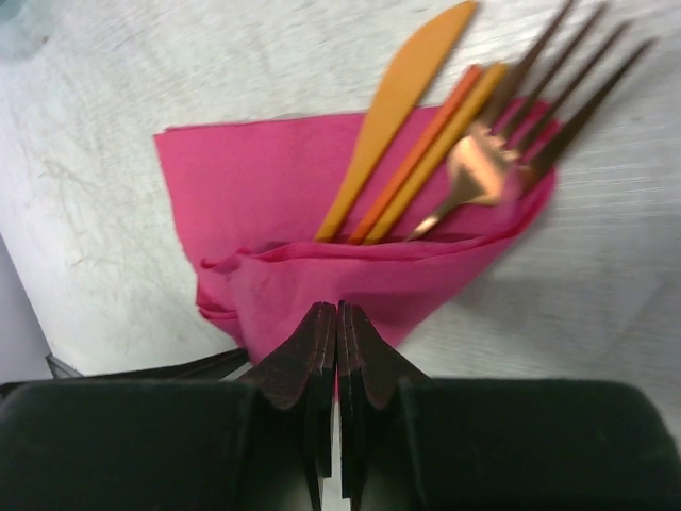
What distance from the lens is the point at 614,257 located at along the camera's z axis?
0.115 metres

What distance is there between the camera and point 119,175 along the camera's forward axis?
290 mm

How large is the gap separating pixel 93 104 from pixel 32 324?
529 millimetres

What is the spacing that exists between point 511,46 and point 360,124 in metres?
0.055

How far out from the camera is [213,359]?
23.1cm

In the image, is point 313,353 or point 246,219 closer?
point 313,353

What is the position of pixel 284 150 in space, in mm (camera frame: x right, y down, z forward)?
(-23, -44, 179)

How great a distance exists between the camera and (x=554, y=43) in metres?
0.107

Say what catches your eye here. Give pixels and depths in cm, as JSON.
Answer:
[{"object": "utensils", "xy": [426, 138], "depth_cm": 13.3}]

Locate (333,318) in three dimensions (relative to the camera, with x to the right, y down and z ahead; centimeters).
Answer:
(-0.1, 2.0, 12.8)

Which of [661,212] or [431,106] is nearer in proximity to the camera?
[661,212]

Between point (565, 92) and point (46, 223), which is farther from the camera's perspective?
point (46, 223)

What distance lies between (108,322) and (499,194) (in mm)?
410

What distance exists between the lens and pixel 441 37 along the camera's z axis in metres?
0.122

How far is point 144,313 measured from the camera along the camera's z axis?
0.346 meters

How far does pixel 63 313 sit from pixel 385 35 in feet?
1.774

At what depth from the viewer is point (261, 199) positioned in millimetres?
199

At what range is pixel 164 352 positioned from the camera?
0.348 meters
